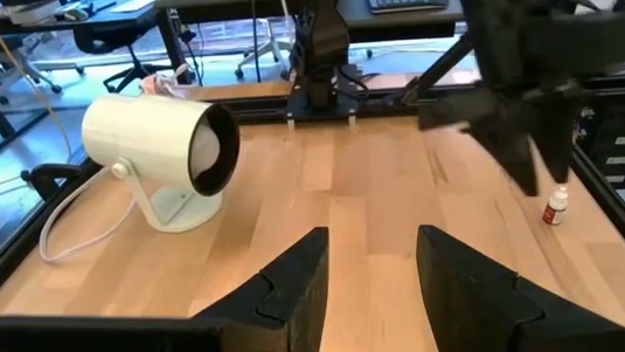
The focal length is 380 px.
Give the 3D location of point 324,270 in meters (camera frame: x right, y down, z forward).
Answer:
(0.003, 0.022, 0.087)

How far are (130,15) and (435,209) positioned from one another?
181.1 cm

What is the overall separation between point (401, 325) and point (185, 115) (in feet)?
1.03

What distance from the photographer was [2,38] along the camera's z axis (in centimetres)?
182.9

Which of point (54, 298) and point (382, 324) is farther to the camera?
point (54, 298)

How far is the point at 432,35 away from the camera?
36.20 inches

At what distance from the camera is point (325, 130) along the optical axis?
66.2cm

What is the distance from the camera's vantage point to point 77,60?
3475 millimetres

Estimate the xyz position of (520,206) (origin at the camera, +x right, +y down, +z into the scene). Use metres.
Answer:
(0.264, 0.039, 0.466)

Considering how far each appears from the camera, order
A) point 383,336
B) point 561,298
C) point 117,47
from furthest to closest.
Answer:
point 117,47
point 383,336
point 561,298

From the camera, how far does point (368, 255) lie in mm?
435

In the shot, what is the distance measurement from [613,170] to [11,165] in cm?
299.6

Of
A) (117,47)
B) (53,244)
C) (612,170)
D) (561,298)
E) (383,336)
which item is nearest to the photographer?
(561,298)

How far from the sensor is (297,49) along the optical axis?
63.1cm

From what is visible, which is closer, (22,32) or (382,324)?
(382,324)

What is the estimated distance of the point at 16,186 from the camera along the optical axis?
222.9 cm

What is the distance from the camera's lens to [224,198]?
546mm

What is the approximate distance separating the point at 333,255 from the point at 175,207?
0.23 meters

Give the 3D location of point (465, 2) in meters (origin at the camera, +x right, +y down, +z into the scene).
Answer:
(0.125, -0.141, 0.301)

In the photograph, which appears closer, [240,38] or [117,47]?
[117,47]

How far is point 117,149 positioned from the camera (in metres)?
0.43

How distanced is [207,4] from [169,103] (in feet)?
2.01

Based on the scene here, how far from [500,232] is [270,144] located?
0.38m
